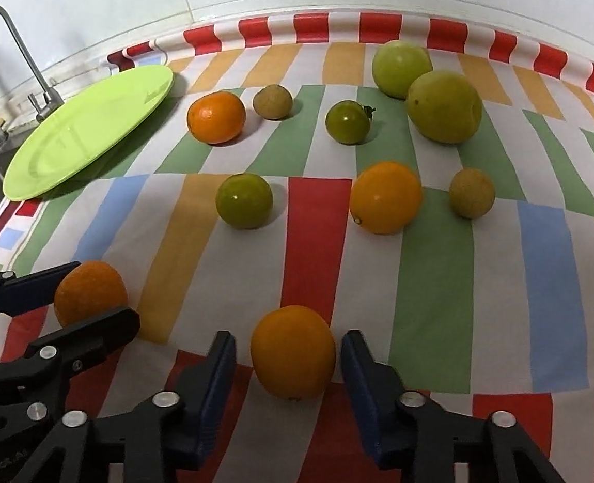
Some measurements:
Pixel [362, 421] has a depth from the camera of eighty-one millimetres.
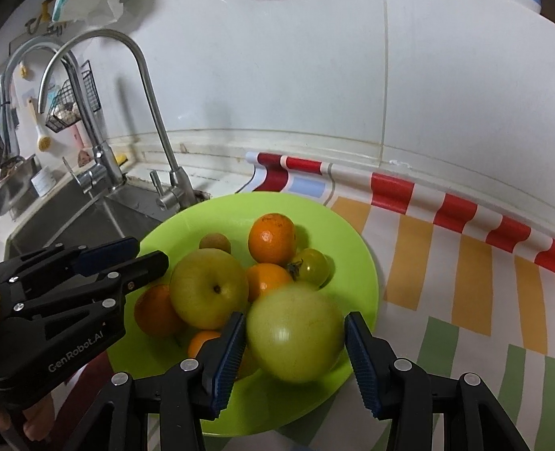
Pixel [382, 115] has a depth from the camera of two hundred seven millimetres.
